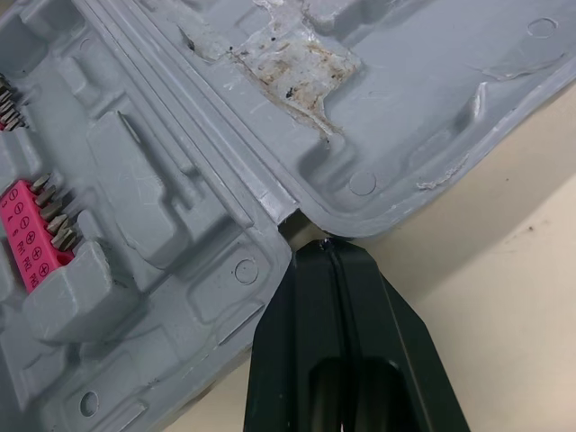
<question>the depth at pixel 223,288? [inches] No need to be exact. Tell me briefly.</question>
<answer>Measured from the camera, pixel 223,288 is 4 inches away.</answer>
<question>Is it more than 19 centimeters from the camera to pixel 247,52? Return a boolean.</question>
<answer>false</answer>
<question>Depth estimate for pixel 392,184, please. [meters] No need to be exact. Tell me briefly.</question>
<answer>The z-distance from the camera to pixel 392,184 is 0.10 meters.</answer>
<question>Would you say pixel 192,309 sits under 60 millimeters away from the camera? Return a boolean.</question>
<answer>false</answer>
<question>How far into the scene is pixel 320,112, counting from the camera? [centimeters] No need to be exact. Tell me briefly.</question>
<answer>The depth of pixel 320,112 is 12 centimeters.</answer>
